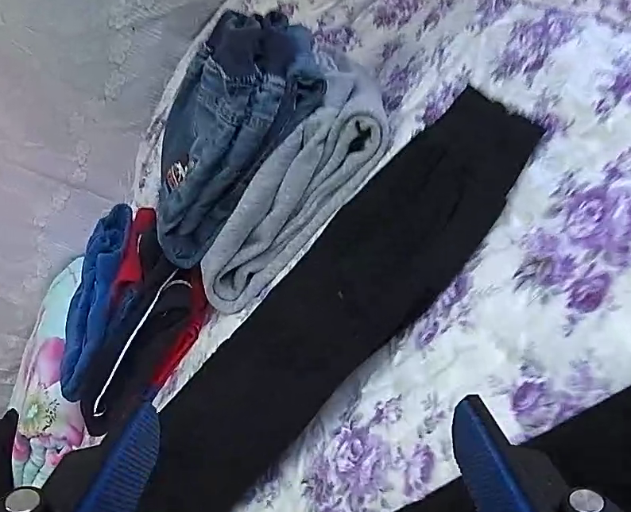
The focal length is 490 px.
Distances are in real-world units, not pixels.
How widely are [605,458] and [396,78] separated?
0.391 meters

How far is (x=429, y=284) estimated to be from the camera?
0.253m

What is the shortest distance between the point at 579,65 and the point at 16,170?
3.138ft

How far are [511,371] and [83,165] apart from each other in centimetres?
87.6

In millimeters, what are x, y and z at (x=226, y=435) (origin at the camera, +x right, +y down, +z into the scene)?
(-66, 133, 340)

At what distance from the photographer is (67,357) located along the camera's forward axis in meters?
0.548

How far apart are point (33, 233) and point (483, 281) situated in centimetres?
96.3

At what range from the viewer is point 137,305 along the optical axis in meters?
0.502

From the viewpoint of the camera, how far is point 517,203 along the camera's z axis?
232 millimetres

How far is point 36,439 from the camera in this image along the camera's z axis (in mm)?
651

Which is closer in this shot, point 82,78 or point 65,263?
point 82,78

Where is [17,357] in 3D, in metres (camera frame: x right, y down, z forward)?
(-0.776, 0.258, 1.078)

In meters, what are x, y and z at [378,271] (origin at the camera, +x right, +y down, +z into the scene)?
(0.039, 0.009, 0.297)

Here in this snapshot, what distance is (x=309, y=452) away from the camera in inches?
10.67

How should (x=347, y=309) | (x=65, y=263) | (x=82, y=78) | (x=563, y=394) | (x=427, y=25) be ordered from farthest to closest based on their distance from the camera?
(x=65, y=263), (x=82, y=78), (x=427, y=25), (x=347, y=309), (x=563, y=394)

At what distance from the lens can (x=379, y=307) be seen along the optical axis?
0.916 ft

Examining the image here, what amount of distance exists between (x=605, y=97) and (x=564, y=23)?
8.9cm

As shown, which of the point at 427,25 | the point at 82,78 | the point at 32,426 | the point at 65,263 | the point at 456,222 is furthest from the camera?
the point at 65,263

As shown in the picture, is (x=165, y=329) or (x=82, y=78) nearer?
(x=165, y=329)

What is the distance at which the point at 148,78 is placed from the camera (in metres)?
0.747

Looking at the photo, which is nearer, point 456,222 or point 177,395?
point 456,222

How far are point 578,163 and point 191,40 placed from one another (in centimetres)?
68.3

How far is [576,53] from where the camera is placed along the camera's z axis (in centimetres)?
24.2
